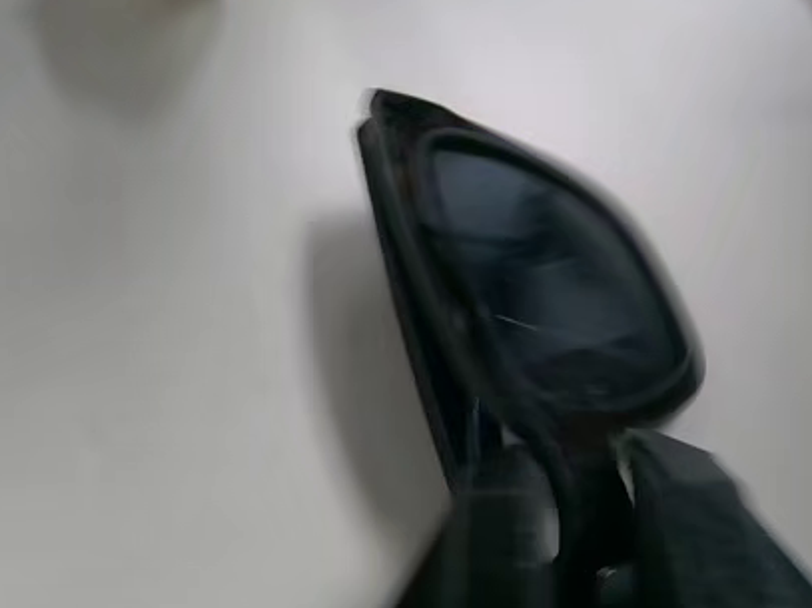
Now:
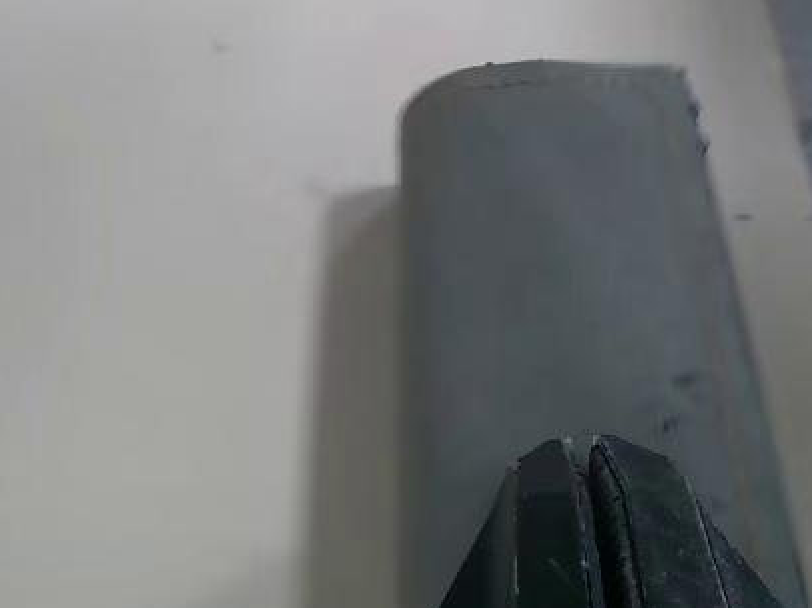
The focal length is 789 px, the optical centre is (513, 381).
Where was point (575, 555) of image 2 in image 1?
on the gripper
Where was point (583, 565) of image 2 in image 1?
on the gripper
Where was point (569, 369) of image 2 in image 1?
out of view
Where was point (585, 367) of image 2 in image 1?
out of view
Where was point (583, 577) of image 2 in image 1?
on the gripper
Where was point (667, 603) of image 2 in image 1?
on the gripper
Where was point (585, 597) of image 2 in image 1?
on the gripper
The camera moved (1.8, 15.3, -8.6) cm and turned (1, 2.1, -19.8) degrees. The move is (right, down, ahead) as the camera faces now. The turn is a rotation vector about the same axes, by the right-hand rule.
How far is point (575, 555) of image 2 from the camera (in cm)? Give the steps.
In image 1: it moves with the camera, so can't triangulate
Depth ≈ 6.9 cm
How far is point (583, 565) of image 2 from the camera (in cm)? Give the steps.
In image 1: it moves with the camera, so can't triangulate
Depth ≈ 6.8 cm
